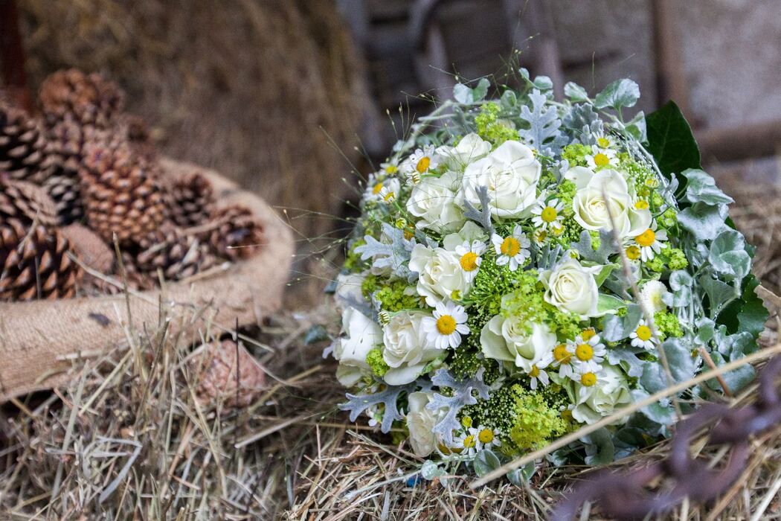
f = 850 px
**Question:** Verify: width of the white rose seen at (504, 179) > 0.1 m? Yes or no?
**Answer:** No.

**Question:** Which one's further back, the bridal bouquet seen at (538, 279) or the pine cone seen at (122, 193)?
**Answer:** pine cone

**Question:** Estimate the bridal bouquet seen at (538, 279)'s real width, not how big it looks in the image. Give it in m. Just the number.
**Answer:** 0.255

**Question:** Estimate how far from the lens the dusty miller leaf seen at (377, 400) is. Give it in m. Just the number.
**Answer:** 0.538

